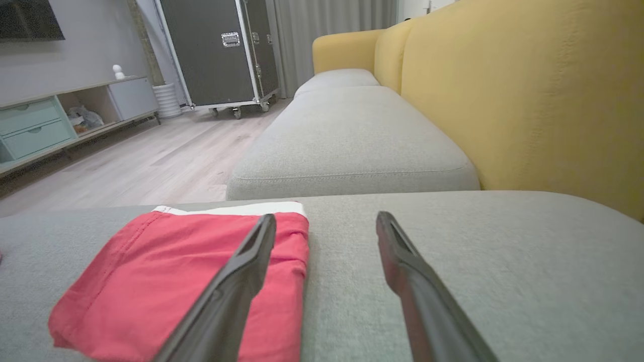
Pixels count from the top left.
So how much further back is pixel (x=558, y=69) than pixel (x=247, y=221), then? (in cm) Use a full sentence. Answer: The depth offset of pixel (x=558, y=69) relative to pixel (x=247, y=221) is 11.6 centimetres.
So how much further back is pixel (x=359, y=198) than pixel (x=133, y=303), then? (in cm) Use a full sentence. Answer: The depth offset of pixel (x=359, y=198) relative to pixel (x=133, y=303) is 18.8 centimetres.
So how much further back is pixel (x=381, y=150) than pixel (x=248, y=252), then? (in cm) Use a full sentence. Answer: The depth offset of pixel (x=381, y=150) relative to pixel (x=248, y=252) is 45.6 centimetres.
